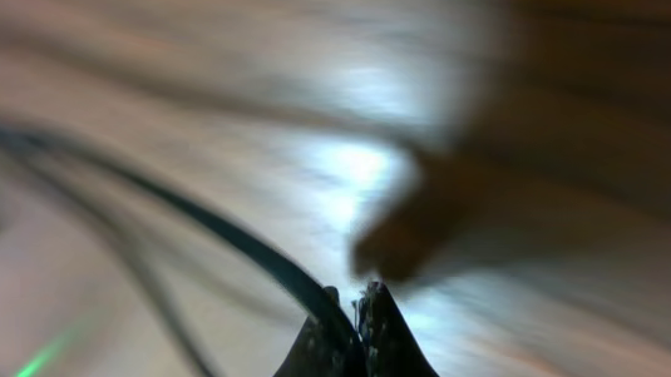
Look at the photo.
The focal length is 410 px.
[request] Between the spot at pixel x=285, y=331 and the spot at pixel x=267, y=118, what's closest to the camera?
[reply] The spot at pixel x=267, y=118.
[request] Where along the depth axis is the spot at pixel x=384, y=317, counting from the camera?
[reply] 82 mm.
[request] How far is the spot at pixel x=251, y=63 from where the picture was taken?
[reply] 80 mm.
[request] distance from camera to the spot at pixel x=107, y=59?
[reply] 94 mm.
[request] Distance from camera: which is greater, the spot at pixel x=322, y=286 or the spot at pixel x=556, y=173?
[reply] The spot at pixel x=322, y=286.
